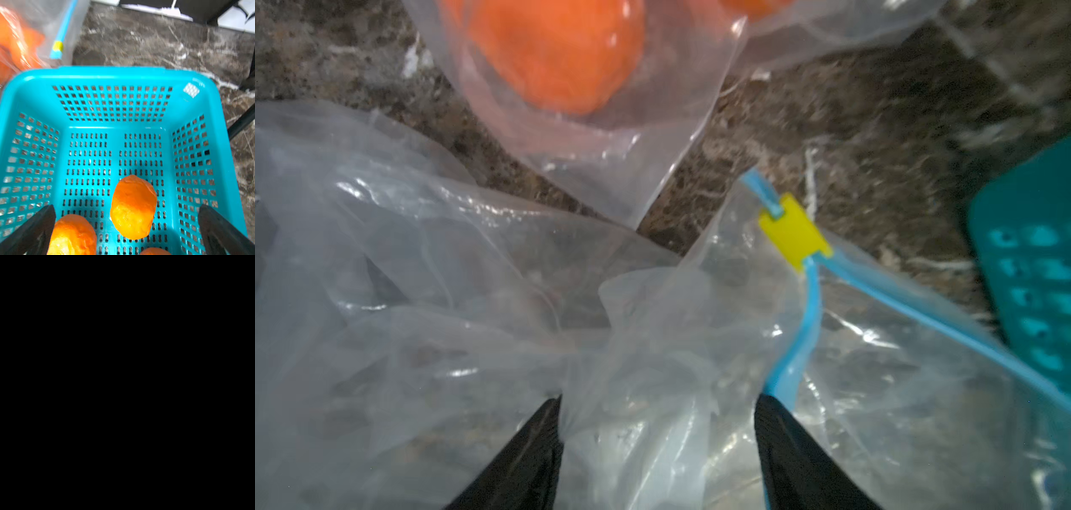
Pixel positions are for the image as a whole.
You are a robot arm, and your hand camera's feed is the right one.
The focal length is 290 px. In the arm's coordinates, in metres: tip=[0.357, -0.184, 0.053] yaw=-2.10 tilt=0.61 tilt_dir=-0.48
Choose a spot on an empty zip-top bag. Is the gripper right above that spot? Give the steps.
Empty zip-top bag: pixel (431, 287)
Where the gripper would land: (658, 378)
Gap right in the image: about -0.111 m
Gap up in the image: about 0.038 m
Image right, in the arm's axes = (cos(yaw), sin(yaw)) = (cos(-2.10), sin(-2.10)) = (-0.505, -0.863)
Image up, in the arm's axes = (-sin(yaw), cos(yaw)) = (0.863, -0.505)
Move = gap right * image right + gap up * image up = -0.111 * (-0.505, -0.863) + 0.038 * (0.863, -0.505) = (0.089, 0.077) m
Target = tip + move = (0.357, -0.184) + (0.089, 0.077) = (0.446, -0.107) m
Length of the move = sqrt(0.089^2 + 0.077^2) = 0.118 m
Lined up (within 0.02 m)? 0.118 >= 0.02, so no
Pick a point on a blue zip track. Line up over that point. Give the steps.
Blue zip track: pixel (812, 318)
Where the gripper would land: (658, 378)
Gap right in the image: about 0.067 m
Gap up in the image: about 0.025 m
Image right, in the arm's axes = (cos(yaw), sin(yaw)) = (cos(-2.10), sin(-2.10)) = (-0.505, -0.863)
Image up, in the arm's axes = (-sin(yaw), cos(yaw)) = (0.863, -0.505)
Move = gap right * image right + gap up * image up = 0.067 * (-0.505, -0.863) + 0.025 * (0.863, -0.505) = (-0.012, -0.070) m
Target = tip + move = (0.357, -0.184) + (-0.012, -0.070) = (0.345, -0.254) m
Length of the move = sqrt((-0.012)^2 + (-0.070)^2) = 0.071 m
Lined up already (within 0.02 m)? 0.071 >= 0.02, so no
